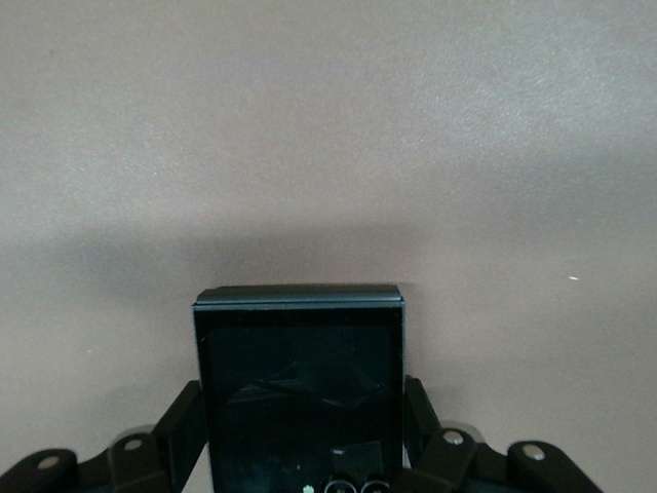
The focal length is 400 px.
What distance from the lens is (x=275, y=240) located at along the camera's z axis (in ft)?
0.482

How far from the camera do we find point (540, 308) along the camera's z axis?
14.6cm

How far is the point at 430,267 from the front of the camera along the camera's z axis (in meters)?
0.146

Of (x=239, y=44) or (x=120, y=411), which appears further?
(x=120, y=411)

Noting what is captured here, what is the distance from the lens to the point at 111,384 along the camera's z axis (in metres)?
0.160

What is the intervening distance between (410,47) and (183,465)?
15.6 cm

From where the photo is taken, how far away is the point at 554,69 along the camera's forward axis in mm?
132

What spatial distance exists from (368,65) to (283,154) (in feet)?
0.138

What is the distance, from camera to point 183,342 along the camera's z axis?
15.5cm

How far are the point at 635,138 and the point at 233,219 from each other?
5.63 inches

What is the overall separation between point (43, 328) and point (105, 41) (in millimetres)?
112

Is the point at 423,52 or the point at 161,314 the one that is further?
the point at 161,314

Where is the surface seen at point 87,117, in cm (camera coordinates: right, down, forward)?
(-8.8, -4.7, 14.3)

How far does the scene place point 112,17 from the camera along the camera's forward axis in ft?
0.448

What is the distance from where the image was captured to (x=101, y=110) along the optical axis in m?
0.142

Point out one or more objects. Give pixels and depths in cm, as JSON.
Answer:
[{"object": "glossy black phone", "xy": [300, 380], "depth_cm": 13.6}]

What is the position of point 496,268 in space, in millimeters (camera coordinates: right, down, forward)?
(60, 7, 144)
